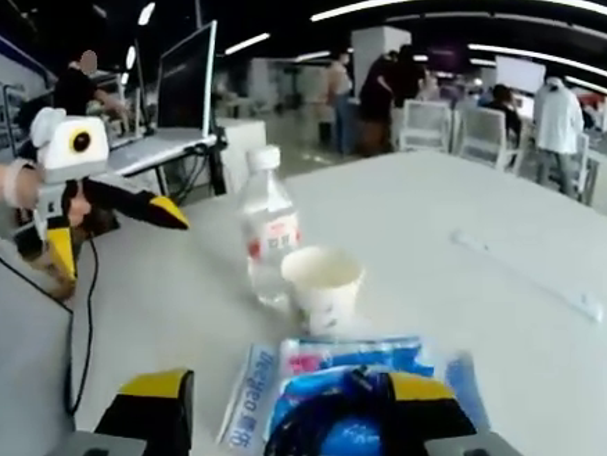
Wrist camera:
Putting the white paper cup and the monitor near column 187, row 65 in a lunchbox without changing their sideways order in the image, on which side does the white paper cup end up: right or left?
right
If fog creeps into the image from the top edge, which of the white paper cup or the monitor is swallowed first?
the monitor
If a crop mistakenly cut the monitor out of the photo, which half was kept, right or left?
right
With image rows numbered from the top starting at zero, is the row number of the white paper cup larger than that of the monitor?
yes
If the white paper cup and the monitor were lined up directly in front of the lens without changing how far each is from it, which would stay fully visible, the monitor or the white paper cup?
the white paper cup
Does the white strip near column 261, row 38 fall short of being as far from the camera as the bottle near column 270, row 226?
no
